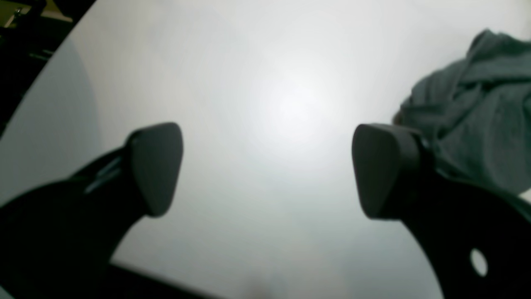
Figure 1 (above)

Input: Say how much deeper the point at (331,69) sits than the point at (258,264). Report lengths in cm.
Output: 8.3
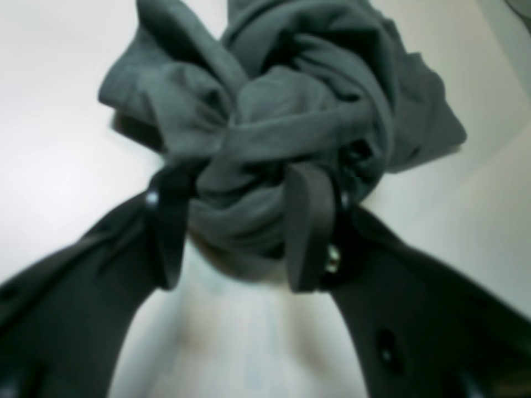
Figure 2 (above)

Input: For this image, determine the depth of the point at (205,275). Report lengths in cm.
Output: 15.5
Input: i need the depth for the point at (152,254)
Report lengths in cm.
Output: 8.8
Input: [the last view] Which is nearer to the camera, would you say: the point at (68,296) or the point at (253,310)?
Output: point at (68,296)
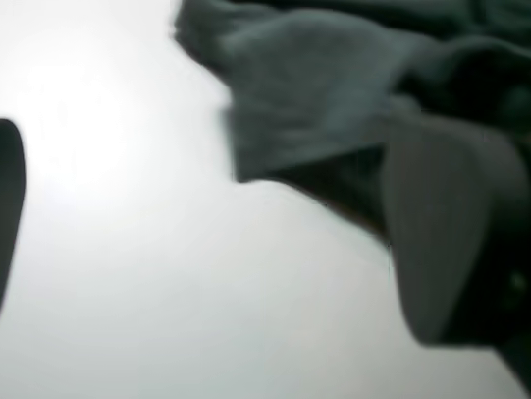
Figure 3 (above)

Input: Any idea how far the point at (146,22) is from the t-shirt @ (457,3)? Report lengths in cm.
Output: 15.7
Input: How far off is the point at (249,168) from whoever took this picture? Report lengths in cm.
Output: 25.6
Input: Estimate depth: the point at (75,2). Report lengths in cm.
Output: 28.4
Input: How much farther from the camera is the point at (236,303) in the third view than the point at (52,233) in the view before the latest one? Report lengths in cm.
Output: 9.5
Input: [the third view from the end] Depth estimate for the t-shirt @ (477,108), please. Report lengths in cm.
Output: 24.6
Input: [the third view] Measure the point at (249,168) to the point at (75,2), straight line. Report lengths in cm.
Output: 13.9
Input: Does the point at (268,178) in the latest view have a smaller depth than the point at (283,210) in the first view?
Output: no
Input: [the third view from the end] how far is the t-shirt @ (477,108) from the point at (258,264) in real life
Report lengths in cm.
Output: 28.5
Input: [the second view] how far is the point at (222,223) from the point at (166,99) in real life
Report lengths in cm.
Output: 5.8
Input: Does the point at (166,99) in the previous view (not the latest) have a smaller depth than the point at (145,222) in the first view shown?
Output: yes
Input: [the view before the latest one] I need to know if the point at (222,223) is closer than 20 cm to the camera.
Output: yes
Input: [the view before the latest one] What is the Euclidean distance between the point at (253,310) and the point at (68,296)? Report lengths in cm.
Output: 11.3
